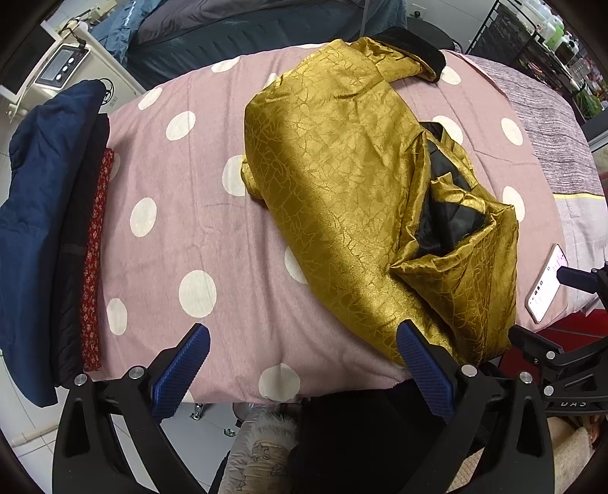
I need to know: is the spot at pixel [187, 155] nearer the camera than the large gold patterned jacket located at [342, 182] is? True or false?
False.
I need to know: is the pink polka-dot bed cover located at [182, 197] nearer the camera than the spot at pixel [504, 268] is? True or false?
False.
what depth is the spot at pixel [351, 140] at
The spot at pixel [351, 140] sits about 19.8 centimeters away.
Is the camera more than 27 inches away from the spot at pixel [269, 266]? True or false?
False.
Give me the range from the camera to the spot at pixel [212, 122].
Close to 34.9 centimeters.
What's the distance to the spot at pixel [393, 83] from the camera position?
The camera is 34.0 centimeters from the spot at pixel [393, 83].
